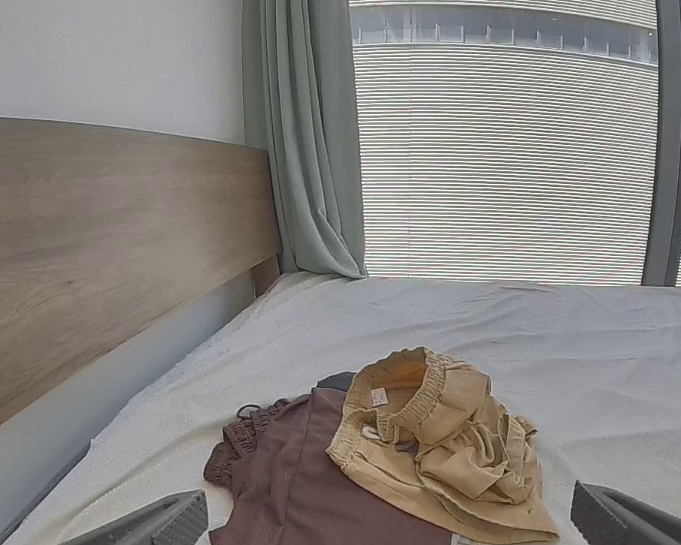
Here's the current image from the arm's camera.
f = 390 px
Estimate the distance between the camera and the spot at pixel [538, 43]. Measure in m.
Approximately 1.30 m
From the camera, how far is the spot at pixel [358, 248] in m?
Approximately 1.48 m
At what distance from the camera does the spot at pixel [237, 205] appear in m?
Approximately 1.18 m
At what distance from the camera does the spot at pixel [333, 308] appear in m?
Approximately 1.11 m
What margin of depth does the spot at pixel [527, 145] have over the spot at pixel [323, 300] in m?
Approximately 0.21 m
